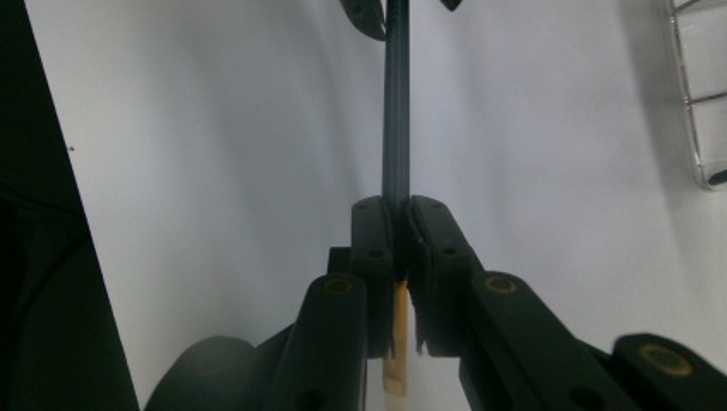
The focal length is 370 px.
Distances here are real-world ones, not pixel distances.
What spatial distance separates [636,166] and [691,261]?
5.3cm

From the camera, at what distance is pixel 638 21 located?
16.9cm

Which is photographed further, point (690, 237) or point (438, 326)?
point (690, 237)

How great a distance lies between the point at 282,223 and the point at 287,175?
0.076 ft

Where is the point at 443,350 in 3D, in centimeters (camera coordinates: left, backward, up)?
(-1.6, -7.6, -3.0)

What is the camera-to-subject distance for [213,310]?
18.3cm

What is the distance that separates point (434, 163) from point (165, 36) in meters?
0.140

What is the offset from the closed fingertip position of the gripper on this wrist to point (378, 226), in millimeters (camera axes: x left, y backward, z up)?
(5, 29, 2)

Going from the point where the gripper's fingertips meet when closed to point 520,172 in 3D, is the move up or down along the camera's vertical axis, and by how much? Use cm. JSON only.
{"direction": "up", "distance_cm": 2.2}

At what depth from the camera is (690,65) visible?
6.48 inches

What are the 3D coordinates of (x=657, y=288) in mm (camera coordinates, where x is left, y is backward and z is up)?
(-142, -178, -41)

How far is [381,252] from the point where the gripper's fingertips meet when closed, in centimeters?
3.9

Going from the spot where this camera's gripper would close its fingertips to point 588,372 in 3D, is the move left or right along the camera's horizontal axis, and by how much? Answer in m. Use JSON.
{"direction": "right", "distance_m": 0.021}

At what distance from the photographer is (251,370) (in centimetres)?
5.4

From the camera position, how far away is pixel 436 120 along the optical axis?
17.4 centimetres

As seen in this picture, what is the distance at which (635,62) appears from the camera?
6.72 inches

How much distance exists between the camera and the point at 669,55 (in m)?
0.170

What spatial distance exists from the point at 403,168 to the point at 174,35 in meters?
0.146

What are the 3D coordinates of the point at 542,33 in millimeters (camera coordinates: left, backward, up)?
(-83, -170, 79)

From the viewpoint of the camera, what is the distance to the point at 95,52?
17.5 cm

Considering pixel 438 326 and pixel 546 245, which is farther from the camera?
pixel 546 245

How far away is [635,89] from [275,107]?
6.61 inches

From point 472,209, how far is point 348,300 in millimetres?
126

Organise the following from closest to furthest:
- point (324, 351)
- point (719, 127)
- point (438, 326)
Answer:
point (324, 351) < point (438, 326) < point (719, 127)

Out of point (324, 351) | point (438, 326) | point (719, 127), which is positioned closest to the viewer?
point (324, 351)

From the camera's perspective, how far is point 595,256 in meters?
0.178
